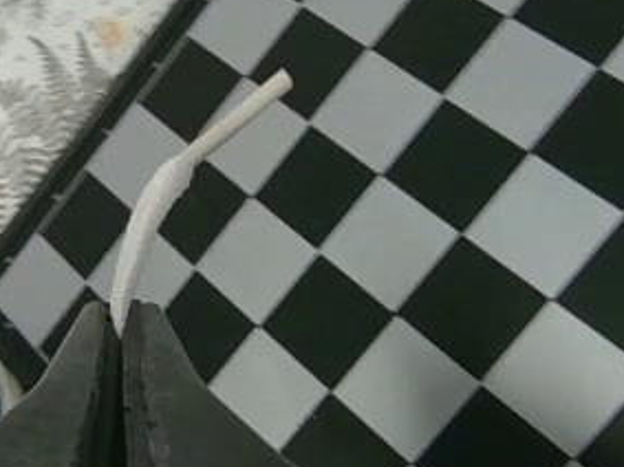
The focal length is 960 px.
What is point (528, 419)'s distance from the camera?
32.5cm

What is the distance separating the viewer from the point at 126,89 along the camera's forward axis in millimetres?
403

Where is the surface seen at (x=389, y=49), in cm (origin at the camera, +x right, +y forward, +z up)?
(2.7, 36.6, 6.9)

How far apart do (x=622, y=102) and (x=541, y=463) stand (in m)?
0.120

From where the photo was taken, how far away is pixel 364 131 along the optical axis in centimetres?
36.2

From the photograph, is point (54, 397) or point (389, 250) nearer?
point (54, 397)

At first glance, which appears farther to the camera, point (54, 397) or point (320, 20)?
point (320, 20)

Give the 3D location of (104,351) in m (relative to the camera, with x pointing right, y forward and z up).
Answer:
(-0.026, 0.119, -0.015)

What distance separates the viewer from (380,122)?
361mm

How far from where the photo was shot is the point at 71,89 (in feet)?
1.434

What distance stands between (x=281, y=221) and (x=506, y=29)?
0.105 meters

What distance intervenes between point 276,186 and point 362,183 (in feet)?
0.109

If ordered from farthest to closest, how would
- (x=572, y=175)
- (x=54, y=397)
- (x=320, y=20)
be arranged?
(x=320, y=20) > (x=572, y=175) > (x=54, y=397)

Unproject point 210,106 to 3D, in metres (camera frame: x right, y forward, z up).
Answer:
(-0.042, 0.386, 0.052)

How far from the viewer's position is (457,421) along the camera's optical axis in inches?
13.05

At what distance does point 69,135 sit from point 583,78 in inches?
8.72

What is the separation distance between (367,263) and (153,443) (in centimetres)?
26.4

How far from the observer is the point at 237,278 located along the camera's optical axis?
367 mm

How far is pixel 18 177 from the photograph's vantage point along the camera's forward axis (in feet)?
1.434

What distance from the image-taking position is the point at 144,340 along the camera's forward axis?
0.123 meters

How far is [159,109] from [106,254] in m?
0.065

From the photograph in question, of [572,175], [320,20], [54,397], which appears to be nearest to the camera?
[54,397]
